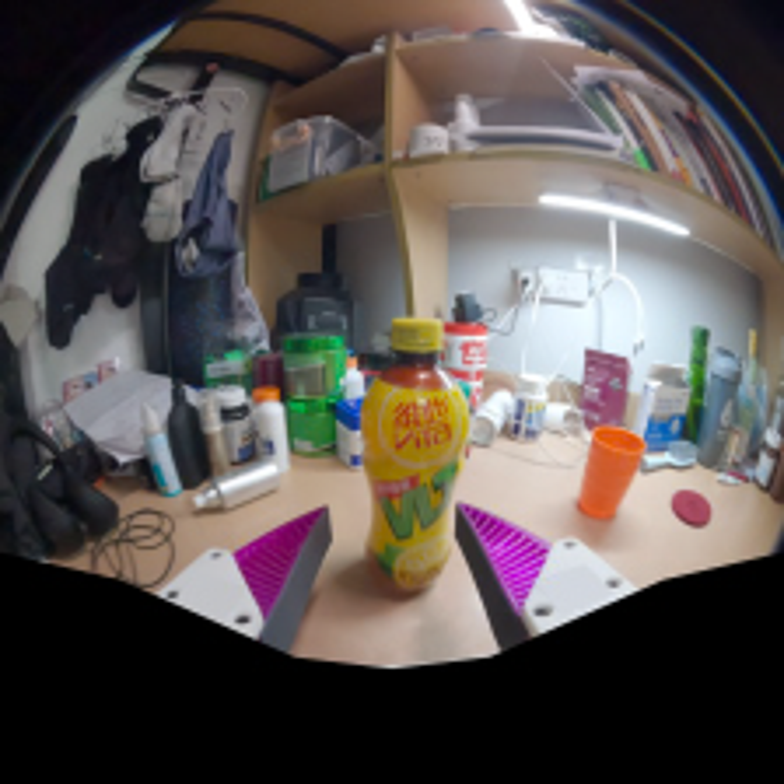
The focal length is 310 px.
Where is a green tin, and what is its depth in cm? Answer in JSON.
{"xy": [309, 390], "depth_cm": 41.4}
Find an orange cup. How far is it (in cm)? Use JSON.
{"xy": [614, 474], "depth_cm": 25.8}
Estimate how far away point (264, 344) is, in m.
0.60
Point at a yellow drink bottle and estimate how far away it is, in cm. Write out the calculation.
Pixel: (418, 460)
Endpoints: (365, 455), (463, 455)
Size in pixels = 463 - 365 = 98 px
Real size: about 5.8 cm
Distance = focal length * real size / size in pixels = 310 * 5.8 / 98 = 18.3 cm
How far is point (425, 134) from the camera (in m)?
0.34
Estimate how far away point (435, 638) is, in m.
0.17
